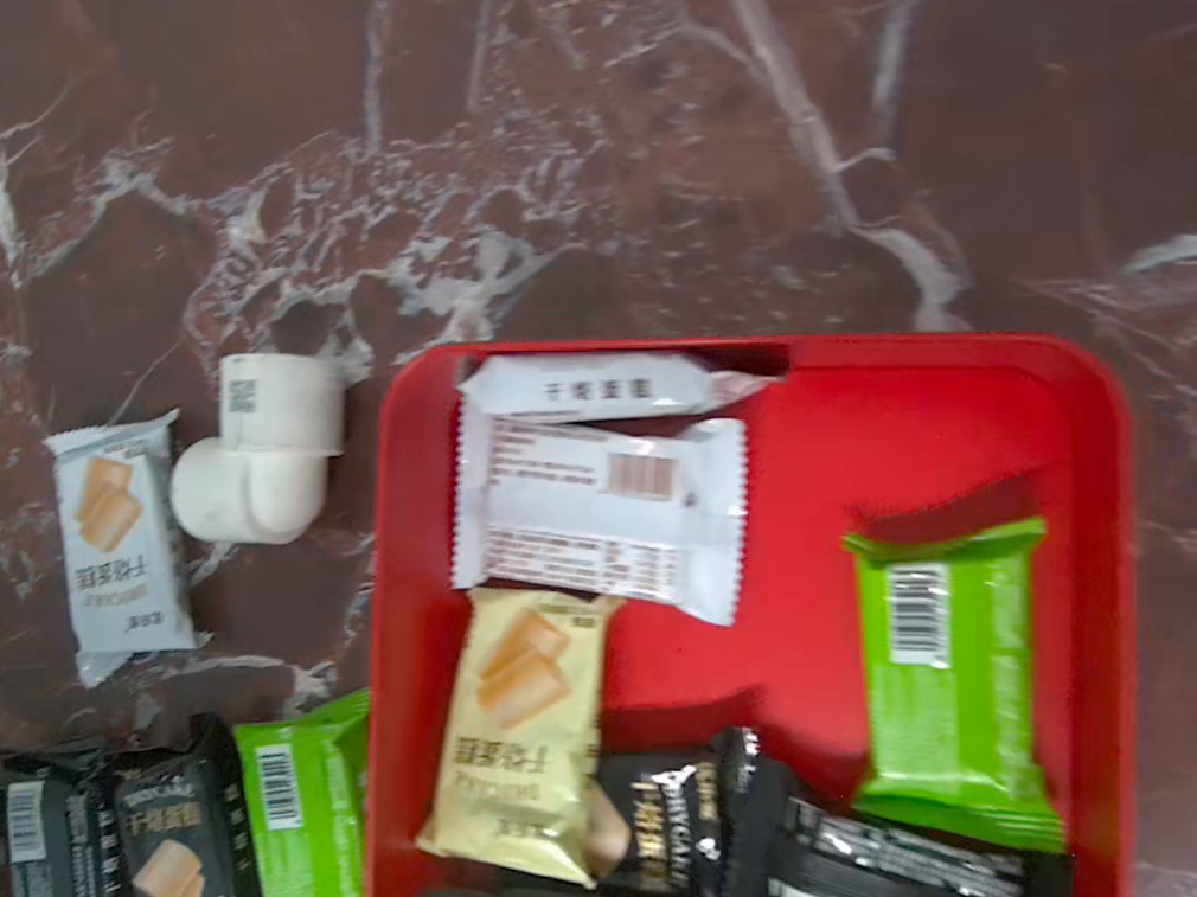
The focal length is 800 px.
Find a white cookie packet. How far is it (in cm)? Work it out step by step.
Pixel: (110, 465)
Endpoints: (111, 426), (142, 652)
Apparent size = √((142 − 111)² + (652 − 426)²) = 228 px
Actual size ≈ 7.9 cm
Distance from the camera = focal length × actual size / apparent size = 800 × 7.9 / 228 = 27.7 cm
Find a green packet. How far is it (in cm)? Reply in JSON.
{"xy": [947, 593], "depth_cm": 21.8}
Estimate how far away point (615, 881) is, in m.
0.238
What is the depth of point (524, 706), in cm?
23.8
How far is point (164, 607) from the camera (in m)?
0.288
